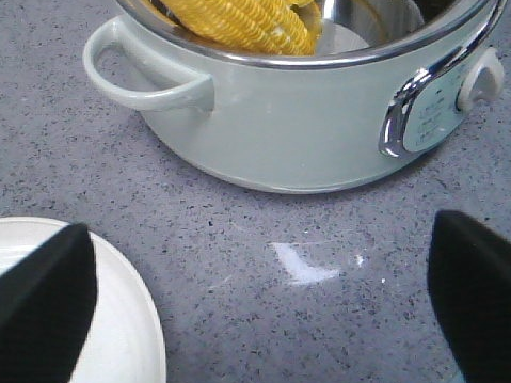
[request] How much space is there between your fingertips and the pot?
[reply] About 6 in.
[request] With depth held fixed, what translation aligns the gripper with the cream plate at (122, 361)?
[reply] 3 in left, 6 in down.
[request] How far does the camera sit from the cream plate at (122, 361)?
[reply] About 11 in.
